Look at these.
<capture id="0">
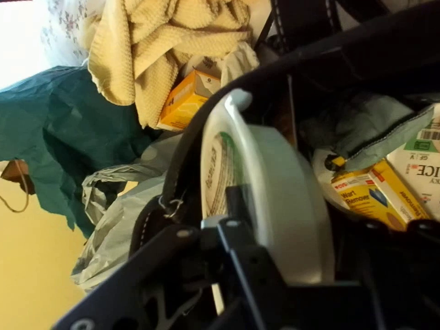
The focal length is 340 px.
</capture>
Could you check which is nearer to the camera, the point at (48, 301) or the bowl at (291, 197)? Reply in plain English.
I'd say the bowl at (291, 197).
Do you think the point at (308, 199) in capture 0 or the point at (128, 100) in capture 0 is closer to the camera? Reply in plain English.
That's the point at (308, 199) in capture 0.
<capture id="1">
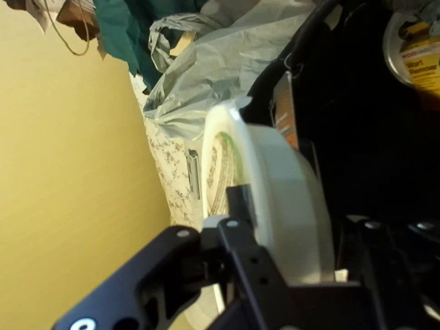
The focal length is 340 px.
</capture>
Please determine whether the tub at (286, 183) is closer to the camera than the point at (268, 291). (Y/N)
N
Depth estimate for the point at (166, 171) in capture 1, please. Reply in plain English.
About 49.3 inches.
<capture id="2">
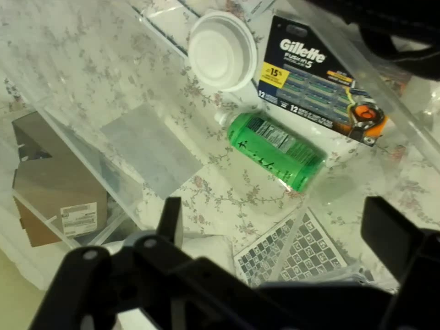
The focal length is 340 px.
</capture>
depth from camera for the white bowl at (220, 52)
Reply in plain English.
Depth: 19.7 inches.
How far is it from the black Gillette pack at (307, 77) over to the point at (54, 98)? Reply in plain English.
I get 26.0 inches.
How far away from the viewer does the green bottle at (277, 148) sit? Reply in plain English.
Depth: 20.1 inches.
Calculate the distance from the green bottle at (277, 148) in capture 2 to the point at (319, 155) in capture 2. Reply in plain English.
Close to 2.6 inches.
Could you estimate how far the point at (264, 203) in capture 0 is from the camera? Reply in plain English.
The camera is 4.9 inches from the point at (264, 203) in capture 0.
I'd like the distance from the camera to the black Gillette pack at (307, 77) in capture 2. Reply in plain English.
About 17.9 inches from the camera.
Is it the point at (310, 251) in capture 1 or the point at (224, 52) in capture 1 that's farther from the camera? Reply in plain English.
The farther one is the point at (224, 52) in capture 1.
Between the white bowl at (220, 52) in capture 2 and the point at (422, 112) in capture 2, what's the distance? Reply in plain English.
About 11.0 inches.
